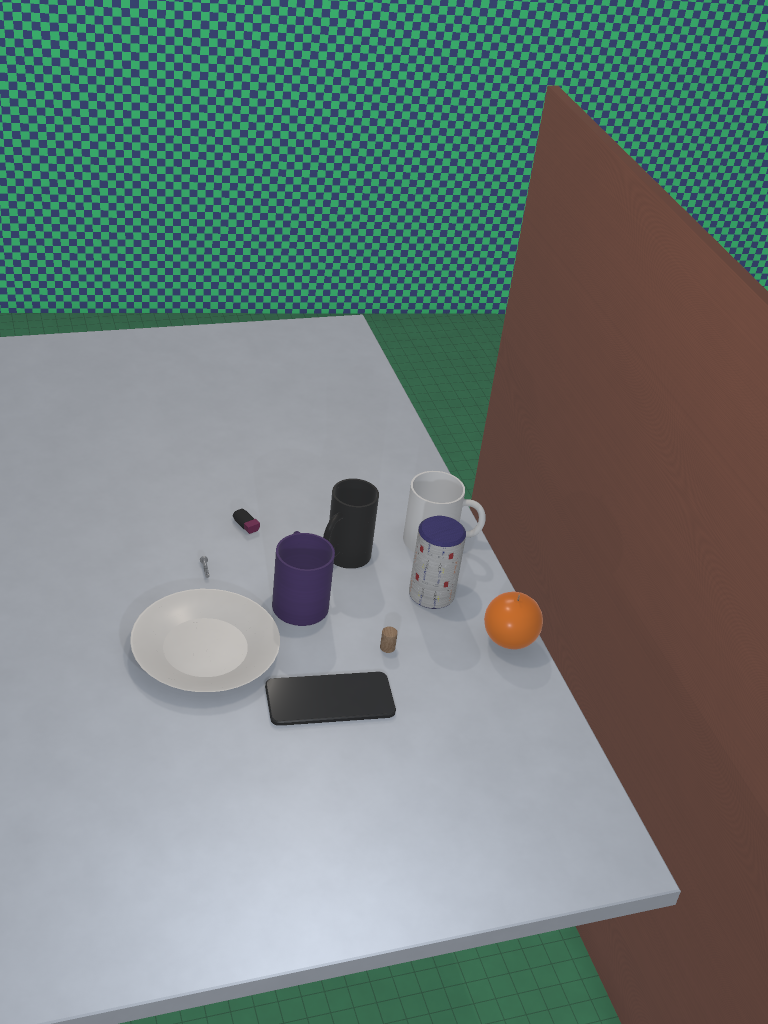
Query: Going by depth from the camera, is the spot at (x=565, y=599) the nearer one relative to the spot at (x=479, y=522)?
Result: No.
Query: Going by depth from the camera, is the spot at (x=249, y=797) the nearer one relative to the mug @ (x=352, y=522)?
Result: Yes.
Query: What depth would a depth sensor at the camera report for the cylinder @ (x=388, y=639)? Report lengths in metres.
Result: 1.77 m.
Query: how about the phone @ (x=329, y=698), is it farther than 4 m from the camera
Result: No.
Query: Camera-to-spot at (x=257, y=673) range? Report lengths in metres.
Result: 1.71 m.
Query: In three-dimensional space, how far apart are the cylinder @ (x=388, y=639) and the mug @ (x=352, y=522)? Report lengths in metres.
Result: 0.19 m.
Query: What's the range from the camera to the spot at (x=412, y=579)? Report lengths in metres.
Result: 1.86 m.
